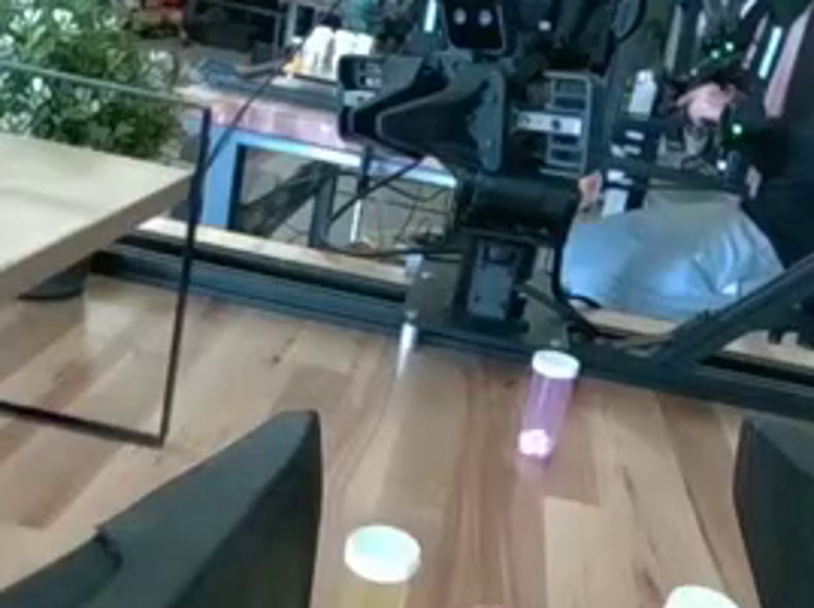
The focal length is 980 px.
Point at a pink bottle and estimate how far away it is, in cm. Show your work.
Pixel: (552, 385)
Edge pixels: (538, 459), (558, 352)
Apparent span = sqrt((558 - 538)^2 + (459 - 352)^2) = 109 px
Physical span: about 6.8 cm
Distance from the camera = focal length * physical span / apparent span = 980 * 6.8 / 109 = 61.1 cm
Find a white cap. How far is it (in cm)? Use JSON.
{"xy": [382, 552], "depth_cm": 35.0}
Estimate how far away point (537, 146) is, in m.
0.63
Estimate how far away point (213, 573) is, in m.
0.07
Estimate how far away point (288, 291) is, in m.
0.75
